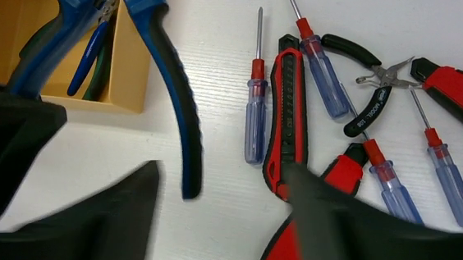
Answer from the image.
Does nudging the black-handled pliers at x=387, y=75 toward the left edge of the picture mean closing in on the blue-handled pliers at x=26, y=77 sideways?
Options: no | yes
yes
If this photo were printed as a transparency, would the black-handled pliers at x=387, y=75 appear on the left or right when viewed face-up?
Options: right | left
right
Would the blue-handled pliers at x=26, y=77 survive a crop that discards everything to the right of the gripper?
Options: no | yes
yes
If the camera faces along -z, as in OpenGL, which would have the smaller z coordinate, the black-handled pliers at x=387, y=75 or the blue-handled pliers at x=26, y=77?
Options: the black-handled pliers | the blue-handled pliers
the black-handled pliers
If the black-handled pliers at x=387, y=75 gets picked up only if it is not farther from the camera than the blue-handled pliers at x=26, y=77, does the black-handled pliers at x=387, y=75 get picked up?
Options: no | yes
no
